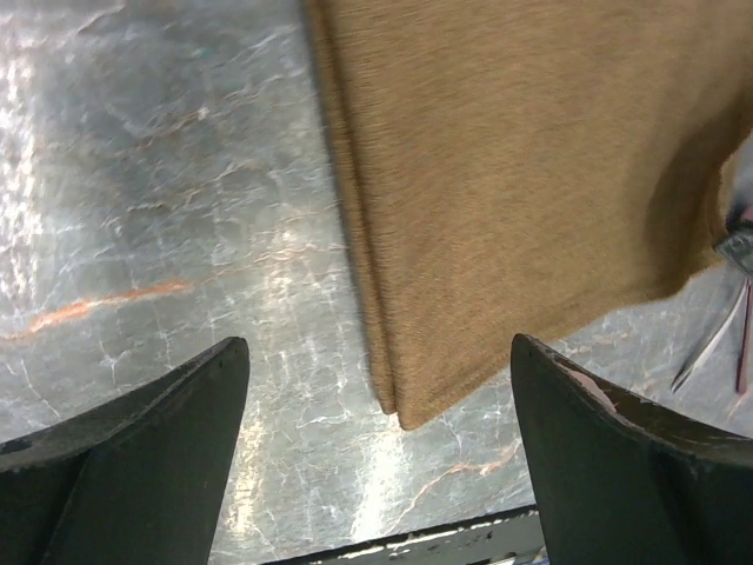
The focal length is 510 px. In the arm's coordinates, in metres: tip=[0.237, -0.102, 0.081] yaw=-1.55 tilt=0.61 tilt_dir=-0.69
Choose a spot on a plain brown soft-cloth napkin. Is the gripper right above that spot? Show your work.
Plain brown soft-cloth napkin: pixel (542, 120)
Spot straight below the gripper: (303, 261)
Gap right in the picture ~ 0.113 m
Gap up in the picture ~ 0.051 m
Picture right, in the arm's axes = (cos(yaw), sin(yaw)) = (cos(-1.55), sin(-1.55)) = (0.021, -1.000)
Picture up, in the arm's axes = (-sin(yaw), cos(yaw)) = (1.000, 0.021)
Move = gap right * picture right + gap up * picture up = 0.113 * (0.021, -1.000) + 0.051 * (1.000, 0.021) = (0.053, -0.112) m
Goal = tip + move = (0.237, -0.102) + (0.053, -0.112) = (0.290, -0.214) m
Distance to move = sqrt(0.053**2 + (-0.112)**2) = 0.124 m
Lined up (within 0.02 m)? 0.124 >= 0.02, so no
